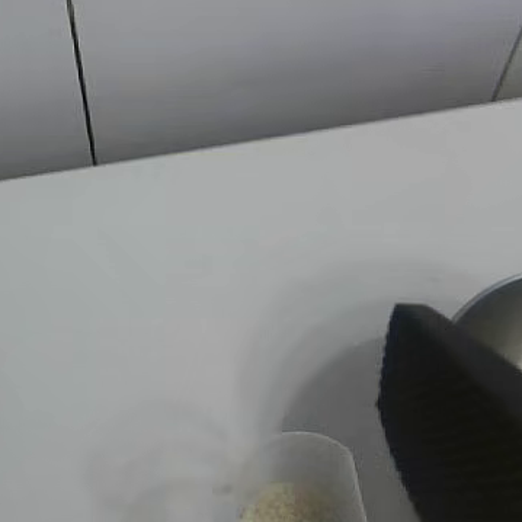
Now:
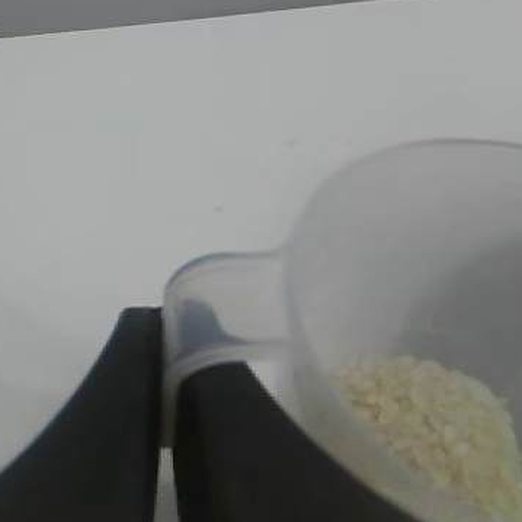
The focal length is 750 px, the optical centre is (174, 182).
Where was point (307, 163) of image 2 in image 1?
[269, 233]
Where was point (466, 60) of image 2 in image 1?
[410, 138]
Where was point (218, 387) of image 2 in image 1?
on the gripper
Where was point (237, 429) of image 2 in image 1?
on the gripper
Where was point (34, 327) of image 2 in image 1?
[95, 341]
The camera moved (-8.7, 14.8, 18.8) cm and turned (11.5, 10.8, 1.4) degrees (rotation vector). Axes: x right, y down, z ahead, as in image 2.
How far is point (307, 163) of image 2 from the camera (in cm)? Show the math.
Match in image 1: (269, 233)
Lens distortion: small
Corrected for the turn = (269, 233) rotated by (-11.5, -10.8, -1.4) degrees = (131, 387)
Parallax in y = 387 - 163 = 224 px
Pixels from centre = 387 - 182 = 205 px
Depth = (focal length * move down - pixels from centre * move ahead) / parallax = (750 * 14.8 - 205 * 18.8) / 224 = (11100 - 3854) / 224 = 7246 / 224 = 32.3 cm
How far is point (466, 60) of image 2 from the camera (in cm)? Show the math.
Match in image 1: (410, 138)
Lens distortion: small
Corrected for the turn = (410, 138) rotated by (-11.5, -10.8, -1.4) degrees = (263, 285)
Parallax in y = 285 - 60 = 225 px
Pixels from centre = 285 - 182 = 103 px
Depth = (focal length * move down - pixels from centre * move ahead) / parallax = (750 * 14.8 - 103 * 18.8) / 225 = (11100 - 1936.4) / 225 = 9163.6 / 225 = 40.7 cm
